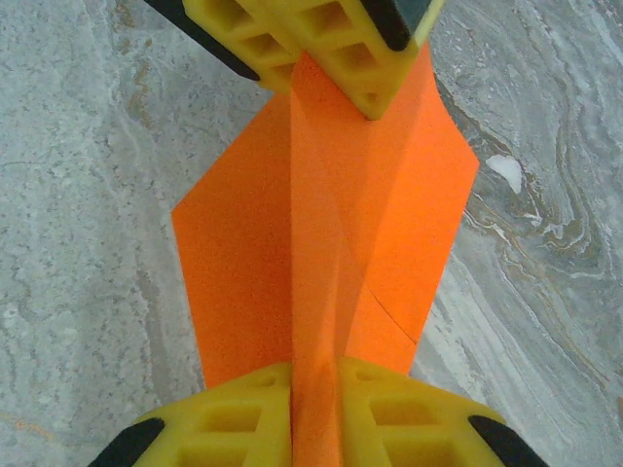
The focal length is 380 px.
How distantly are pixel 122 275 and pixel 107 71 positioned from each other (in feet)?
0.287

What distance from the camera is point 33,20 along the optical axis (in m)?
0.153

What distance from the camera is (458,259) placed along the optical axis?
0.509ft

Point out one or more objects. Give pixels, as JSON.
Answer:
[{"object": "paper", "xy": [320, 242]}]

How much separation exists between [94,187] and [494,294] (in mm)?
156

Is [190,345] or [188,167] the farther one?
[188,167]

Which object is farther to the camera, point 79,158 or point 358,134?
point 79,158

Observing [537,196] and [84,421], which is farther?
[537,196]

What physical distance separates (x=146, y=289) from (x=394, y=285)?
0.082 m

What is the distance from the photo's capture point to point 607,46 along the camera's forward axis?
260 mm

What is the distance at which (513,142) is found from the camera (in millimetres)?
194

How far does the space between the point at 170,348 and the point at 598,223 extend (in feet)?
0.656

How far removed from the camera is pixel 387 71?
83mm

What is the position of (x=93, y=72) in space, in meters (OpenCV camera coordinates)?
(-0.087, -0.064, 0.150)

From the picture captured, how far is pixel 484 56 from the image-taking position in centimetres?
21.9

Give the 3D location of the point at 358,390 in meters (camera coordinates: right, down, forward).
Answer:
(0.009, 0.030, 0.073)

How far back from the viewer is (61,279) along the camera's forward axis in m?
0.116

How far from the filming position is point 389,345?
12.7cm
